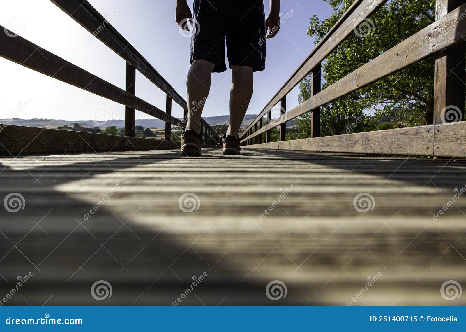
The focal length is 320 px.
### How far off is the railing post at column 130, row 109 from whoever took this picture (m)? No need to be exact. Digits only.
3.2

